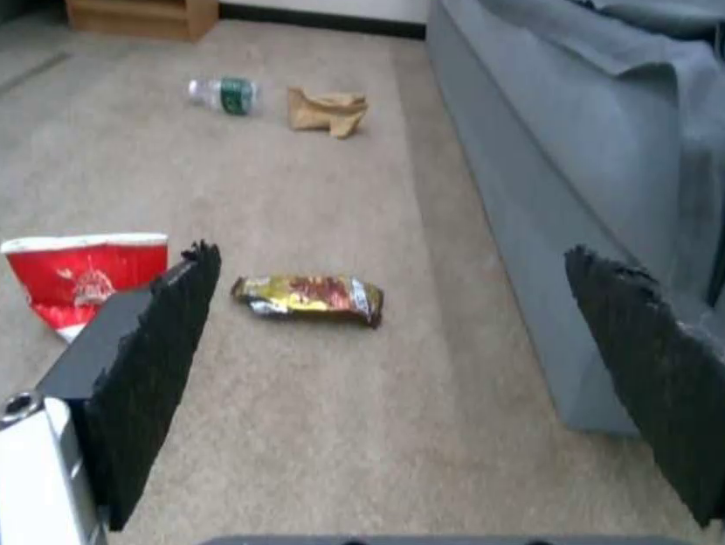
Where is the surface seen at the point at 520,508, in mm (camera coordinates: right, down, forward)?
(152, 171, 412)

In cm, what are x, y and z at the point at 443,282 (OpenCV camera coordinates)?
(12.2, 1.1, 64.3)

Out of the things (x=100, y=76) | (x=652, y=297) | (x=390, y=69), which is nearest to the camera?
(x=652, y=297)

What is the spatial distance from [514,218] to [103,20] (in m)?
1.415

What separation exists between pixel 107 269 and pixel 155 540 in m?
0.248

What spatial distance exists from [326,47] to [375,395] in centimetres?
122.5

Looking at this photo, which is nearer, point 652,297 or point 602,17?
point 652,297

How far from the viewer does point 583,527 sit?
40.4cm

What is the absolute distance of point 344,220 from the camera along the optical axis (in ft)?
2.416

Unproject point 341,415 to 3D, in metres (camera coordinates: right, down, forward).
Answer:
(-0.023, 0.116, 0.465)

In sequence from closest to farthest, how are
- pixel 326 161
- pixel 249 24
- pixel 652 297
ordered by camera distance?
pixel 652 297, pixel 326 161, pixel 249 24

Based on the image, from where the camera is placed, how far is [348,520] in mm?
389

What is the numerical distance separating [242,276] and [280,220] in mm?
138

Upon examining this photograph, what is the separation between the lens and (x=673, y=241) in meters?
0.318

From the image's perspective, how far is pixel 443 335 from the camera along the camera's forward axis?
564 millimetres

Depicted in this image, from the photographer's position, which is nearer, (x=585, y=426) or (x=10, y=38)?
(x=585, y=426)

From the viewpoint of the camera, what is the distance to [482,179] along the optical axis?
0.801m

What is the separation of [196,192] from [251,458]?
456mm

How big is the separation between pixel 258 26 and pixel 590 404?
1.547 m

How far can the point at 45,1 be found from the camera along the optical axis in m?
1.571

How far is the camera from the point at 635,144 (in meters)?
0.346

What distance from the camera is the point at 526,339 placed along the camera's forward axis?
0.573 meters

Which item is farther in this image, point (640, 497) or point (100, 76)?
point (100, 76)
